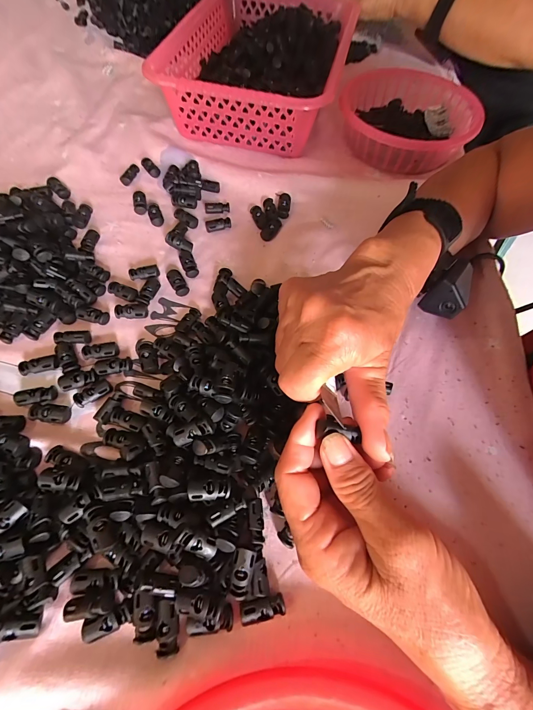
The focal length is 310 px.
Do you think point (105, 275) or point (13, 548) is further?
point (105, 275)

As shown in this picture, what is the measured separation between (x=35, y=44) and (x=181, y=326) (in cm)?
59.2

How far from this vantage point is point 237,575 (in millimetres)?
189

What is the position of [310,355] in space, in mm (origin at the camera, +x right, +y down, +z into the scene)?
(25, 0, 180)

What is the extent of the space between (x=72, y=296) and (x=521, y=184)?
0.39 metres

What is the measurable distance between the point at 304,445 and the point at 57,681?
18.8cm

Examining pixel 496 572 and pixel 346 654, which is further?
pixel 496 572

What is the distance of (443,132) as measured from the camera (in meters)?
0.40

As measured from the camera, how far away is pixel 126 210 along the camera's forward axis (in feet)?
1.15

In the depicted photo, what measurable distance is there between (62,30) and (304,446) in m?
0.77

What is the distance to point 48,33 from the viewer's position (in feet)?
1.67

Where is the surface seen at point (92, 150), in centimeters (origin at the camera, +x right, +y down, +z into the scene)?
(-21.5, -25.1, 38.3)

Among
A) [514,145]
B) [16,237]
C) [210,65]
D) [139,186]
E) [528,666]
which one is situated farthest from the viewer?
[210,65]

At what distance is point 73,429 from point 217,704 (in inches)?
7.61

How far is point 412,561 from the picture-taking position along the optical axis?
0.457 ft

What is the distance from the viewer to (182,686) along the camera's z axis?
0.17 meters

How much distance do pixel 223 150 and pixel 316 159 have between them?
0.12 m

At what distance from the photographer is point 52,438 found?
23.2 cm

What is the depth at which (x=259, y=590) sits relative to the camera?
0.19m

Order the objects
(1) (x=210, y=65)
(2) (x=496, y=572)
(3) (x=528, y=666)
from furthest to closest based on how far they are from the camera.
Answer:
1. (1) (x=210, y=65)
2. (2) (x=496, y=572)
3. (3) (x=528, y=666)

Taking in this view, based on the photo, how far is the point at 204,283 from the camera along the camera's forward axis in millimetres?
311

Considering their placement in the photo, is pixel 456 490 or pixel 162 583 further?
pixel 456 490

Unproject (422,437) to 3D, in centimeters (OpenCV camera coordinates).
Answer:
(12.5, 6.6, 24.9)
